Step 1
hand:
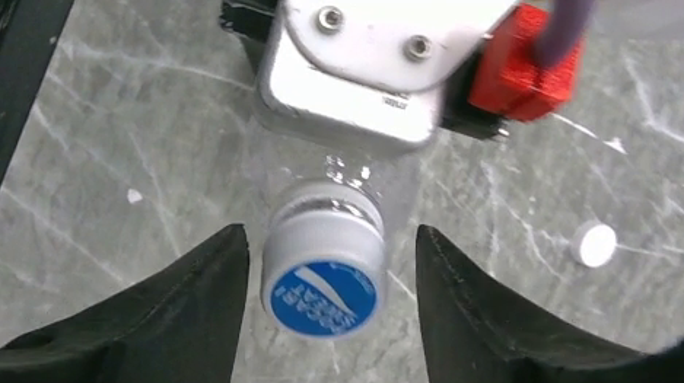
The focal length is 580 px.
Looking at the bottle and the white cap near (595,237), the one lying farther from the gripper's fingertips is the white cap.
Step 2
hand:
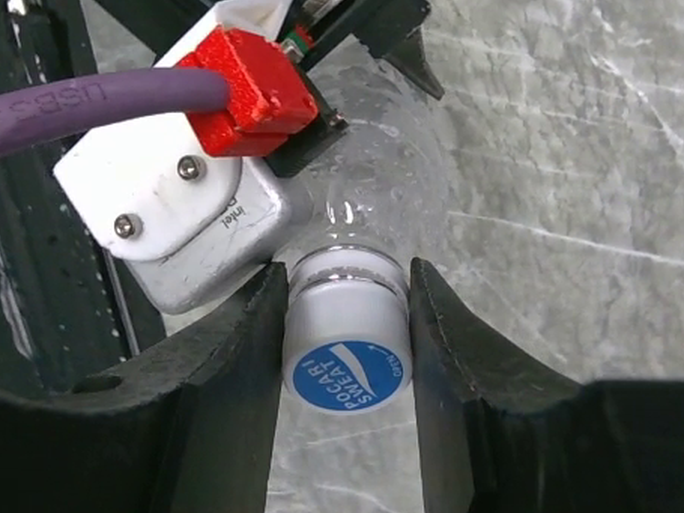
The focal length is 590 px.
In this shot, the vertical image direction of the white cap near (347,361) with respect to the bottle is down.
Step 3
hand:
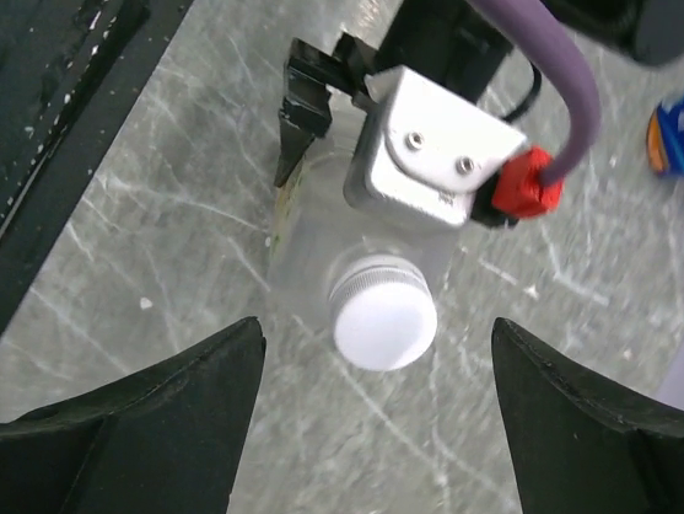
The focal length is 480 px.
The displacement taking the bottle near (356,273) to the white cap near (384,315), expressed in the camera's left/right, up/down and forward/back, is 10 mm to the right, 15 mm down and 5 mm back.
